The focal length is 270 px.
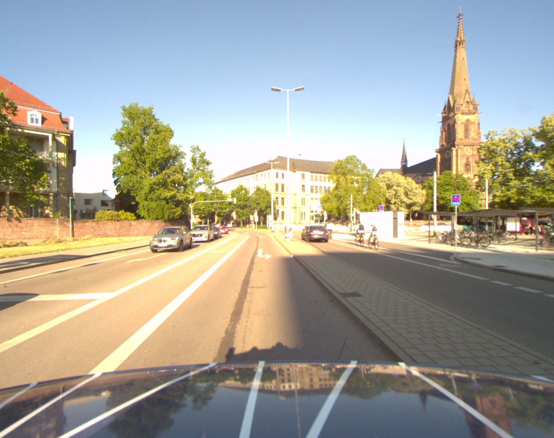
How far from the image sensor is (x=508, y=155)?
58.6 meters

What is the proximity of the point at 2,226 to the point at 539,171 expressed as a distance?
243 ft

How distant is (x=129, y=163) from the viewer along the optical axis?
45822mm

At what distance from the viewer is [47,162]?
117ft

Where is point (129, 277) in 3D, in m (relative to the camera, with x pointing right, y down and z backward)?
(-5.07, 2.01, -8.95)

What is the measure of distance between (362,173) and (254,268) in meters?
71.0

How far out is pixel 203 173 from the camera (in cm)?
4792

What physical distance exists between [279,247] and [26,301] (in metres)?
13.5

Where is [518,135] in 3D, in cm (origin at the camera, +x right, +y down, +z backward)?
(4431, -1528, -5350)

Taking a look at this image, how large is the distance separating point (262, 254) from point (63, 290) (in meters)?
9.23

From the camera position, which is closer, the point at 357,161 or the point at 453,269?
the point at 453,269

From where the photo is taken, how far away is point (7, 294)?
22.4 feet

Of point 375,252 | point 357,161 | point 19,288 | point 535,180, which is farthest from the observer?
point 357,161

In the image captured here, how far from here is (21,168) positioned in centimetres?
2612

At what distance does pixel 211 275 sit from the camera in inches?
350

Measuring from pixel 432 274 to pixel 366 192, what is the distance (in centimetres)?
6895

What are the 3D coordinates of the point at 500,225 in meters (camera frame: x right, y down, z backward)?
(29.68, 0.96, -38.34)

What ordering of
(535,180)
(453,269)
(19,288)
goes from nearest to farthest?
1. (19,288)
2. (453,269)
3. (535,180)

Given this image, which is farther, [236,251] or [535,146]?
[535,146]

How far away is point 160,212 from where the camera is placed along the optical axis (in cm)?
4009

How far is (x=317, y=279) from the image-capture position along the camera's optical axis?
7353mm

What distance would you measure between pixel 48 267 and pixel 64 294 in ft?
21.7
